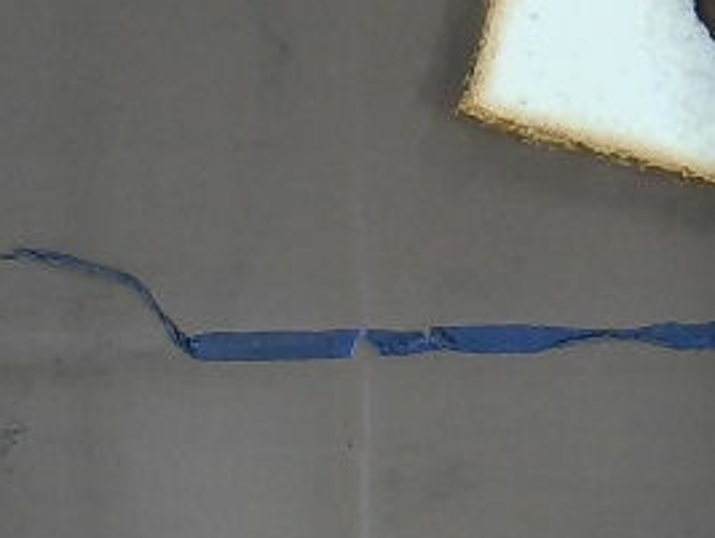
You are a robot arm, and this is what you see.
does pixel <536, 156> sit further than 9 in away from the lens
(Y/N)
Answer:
Y
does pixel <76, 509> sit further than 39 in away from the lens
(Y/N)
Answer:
N
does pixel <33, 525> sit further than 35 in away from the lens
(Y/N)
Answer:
N
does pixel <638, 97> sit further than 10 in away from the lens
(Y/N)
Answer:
Y
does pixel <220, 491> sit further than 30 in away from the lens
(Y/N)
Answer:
N
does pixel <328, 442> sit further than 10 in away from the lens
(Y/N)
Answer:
Y
